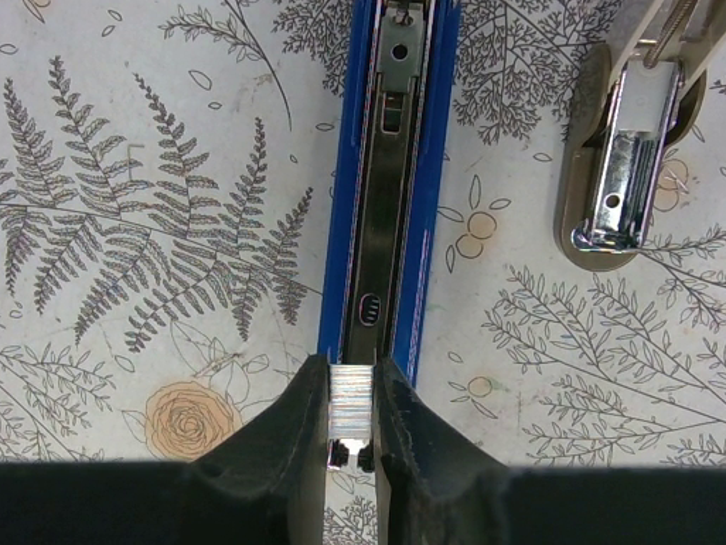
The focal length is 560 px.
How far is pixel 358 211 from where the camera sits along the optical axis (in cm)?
15.4

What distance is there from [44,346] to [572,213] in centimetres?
19.9

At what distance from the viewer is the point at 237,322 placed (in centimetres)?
20.2

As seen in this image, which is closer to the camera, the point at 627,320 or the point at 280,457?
the point at 280,457

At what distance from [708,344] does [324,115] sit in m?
0.151

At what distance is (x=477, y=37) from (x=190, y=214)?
11.1 cm

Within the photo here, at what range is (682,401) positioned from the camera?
0.636 feet

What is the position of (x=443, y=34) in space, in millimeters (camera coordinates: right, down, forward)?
(21, -63, 152)

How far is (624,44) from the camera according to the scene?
5.55 inches

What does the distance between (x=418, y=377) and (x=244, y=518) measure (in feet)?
0.532

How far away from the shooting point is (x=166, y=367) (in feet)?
0.686

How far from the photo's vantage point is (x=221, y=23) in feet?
0.588

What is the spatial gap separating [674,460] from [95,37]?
0.250m

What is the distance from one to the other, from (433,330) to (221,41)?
0.119 m

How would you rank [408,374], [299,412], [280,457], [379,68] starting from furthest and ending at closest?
1. [408,374]
2. [379,68]
3. [299,412]
4. [280,457]

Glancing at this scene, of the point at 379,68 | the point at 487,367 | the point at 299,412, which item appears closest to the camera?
the point at 299,412

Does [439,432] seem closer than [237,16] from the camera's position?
Yes

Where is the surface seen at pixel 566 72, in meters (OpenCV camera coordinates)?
(0.062, -0.061, 0.174)

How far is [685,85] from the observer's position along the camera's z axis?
150 millimetres

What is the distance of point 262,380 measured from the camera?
207 millimetres

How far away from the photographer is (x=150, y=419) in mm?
215

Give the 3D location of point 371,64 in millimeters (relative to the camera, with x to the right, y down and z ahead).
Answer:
(2, -54, 148)
